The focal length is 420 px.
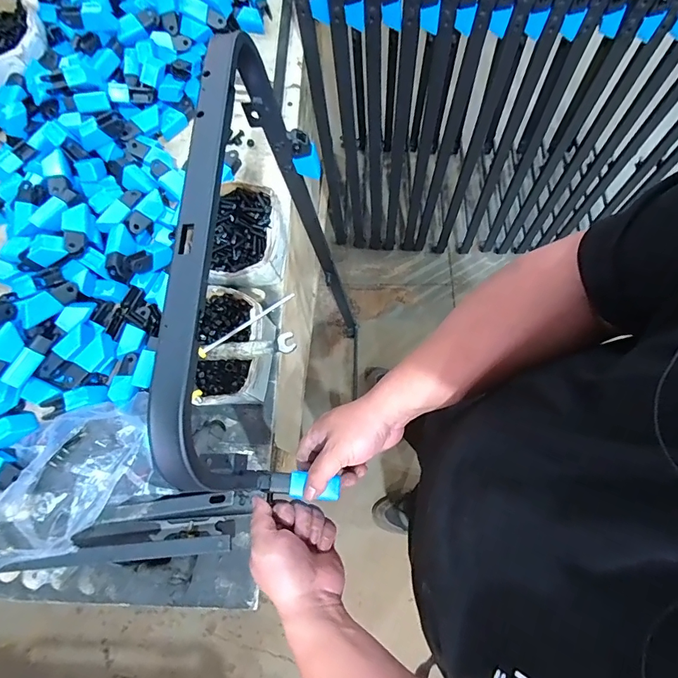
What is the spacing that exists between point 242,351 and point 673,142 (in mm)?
1150

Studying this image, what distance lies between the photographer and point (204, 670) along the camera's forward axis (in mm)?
1131

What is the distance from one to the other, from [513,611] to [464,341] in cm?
21.3

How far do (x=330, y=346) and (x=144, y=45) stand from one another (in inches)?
36.10

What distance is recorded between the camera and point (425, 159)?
1626 mm

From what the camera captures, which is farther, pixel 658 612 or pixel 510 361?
pixel 510 361

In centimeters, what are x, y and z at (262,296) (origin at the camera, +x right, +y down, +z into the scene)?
(-12.4, -6.8, 67.6)

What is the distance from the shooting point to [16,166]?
0.728m

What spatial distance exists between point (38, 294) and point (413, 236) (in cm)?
122.2

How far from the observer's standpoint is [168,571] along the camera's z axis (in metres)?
0.535

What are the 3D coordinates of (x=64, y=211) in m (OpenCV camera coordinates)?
(-0.421, -0.195, 0.640)

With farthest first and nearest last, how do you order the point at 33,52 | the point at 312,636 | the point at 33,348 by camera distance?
1. the point at 33,52
2. the point at 33,348
3. the point at 312,636

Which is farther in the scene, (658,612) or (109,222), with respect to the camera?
(109,222)

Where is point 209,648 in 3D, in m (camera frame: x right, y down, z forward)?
(-0.357, 0.853, 1.152)

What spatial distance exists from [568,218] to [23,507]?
5.327 feet

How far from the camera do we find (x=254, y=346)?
0.550 metres

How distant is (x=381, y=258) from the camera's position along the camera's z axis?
153.0 cm

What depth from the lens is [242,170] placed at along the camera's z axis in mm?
764

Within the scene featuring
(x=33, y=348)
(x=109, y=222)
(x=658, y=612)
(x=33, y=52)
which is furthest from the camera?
(x=33, y=52)

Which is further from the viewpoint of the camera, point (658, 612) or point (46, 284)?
point (46, 284)

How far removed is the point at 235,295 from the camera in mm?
616

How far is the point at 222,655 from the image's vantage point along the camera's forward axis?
45.35 inches

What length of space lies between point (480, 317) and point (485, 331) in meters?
0.014
